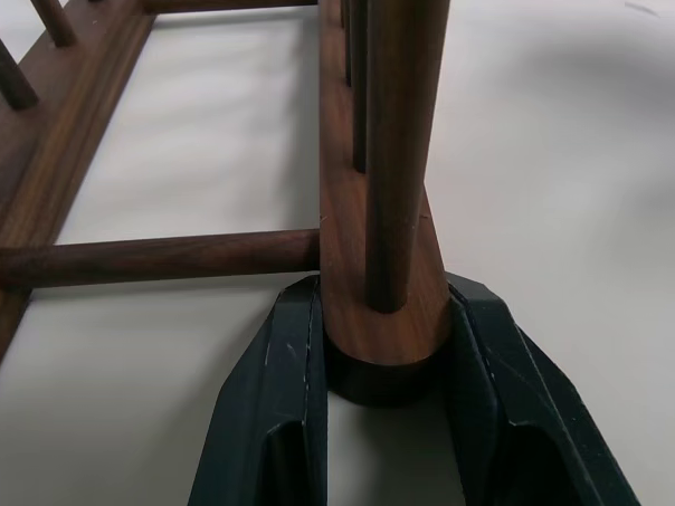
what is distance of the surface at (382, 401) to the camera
8.4 centimeters
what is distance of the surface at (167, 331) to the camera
10.3 centimeters
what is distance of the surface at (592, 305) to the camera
10.4 centimeters
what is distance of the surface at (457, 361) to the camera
7.4 centimeters
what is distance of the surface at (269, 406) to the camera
6.1 centimeters
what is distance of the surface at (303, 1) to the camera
20.1 centimeters
